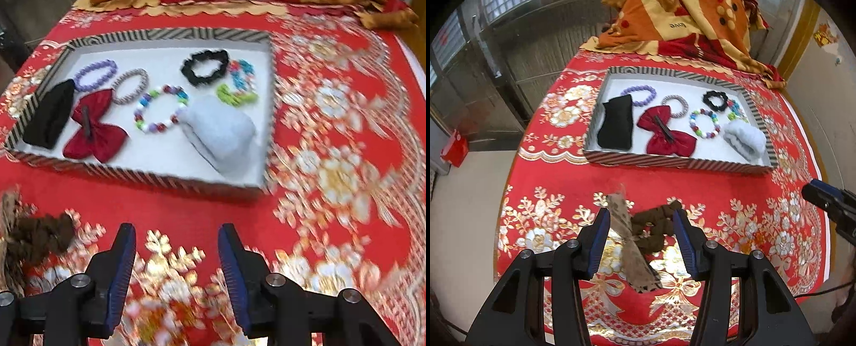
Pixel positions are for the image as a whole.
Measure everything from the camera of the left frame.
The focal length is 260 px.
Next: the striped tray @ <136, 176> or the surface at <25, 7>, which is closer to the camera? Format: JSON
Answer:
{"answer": "striped tray @ <136, 176>"}
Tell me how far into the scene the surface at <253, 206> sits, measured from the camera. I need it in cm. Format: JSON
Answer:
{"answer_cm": 24.7}
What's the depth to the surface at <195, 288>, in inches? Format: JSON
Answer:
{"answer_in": 8.5}
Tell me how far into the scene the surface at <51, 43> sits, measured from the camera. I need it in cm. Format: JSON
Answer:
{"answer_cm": 42.5}
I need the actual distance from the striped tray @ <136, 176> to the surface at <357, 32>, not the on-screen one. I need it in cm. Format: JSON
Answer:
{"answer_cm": 43.6}
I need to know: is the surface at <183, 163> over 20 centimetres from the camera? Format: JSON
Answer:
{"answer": true}
